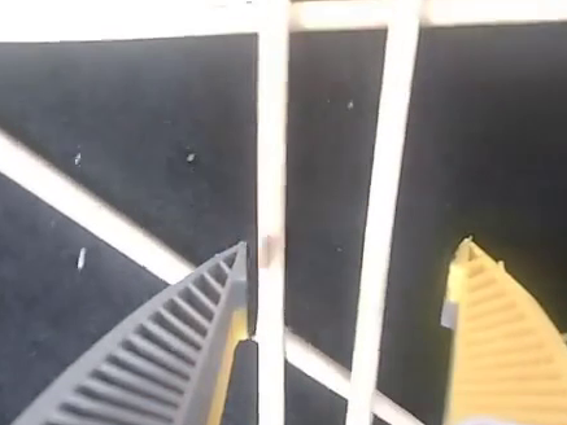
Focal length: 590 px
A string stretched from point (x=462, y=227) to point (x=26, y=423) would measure 9.6 cm.
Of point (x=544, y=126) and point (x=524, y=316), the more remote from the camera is point (x=544, y=126).
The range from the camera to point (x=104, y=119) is 13.3 cm.
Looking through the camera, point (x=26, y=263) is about 14.6 cm away.
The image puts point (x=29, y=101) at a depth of 13.3 cm.
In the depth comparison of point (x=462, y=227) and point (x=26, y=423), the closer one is point (x=26, y=423).
